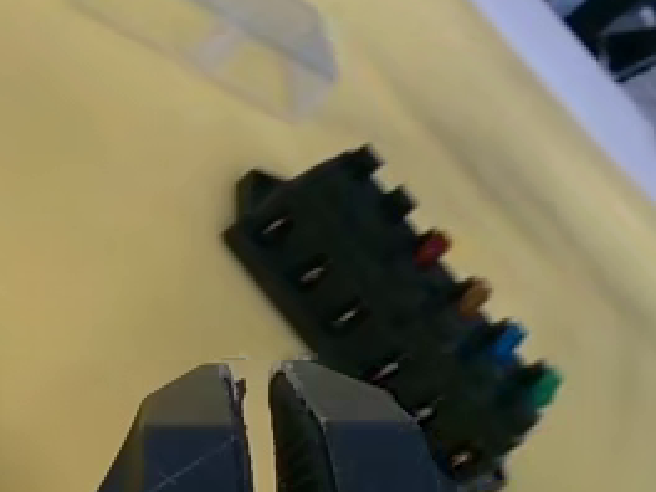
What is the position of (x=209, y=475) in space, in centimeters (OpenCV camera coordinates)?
(-0.9, 1.7, 7.1)

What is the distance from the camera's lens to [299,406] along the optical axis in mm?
83

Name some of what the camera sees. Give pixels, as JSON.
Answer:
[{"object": "clear cover", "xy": [200, 1]}]

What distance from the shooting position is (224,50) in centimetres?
30.8

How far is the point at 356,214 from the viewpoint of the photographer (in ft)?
0.88

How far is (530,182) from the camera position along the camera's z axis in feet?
1.55

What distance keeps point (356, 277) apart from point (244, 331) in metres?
0.03

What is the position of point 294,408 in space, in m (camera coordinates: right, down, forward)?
(-0.003, 0.014, 0.084)

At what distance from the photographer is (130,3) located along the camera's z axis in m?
0.29

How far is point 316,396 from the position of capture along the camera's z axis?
0.273ft

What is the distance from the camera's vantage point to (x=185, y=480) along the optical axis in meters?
0.07

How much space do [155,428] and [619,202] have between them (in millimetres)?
518

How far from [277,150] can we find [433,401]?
3.98 inches

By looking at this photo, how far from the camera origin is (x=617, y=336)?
43.9 centimetres

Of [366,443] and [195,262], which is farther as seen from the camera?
[195,262]

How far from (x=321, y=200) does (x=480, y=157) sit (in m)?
0.20
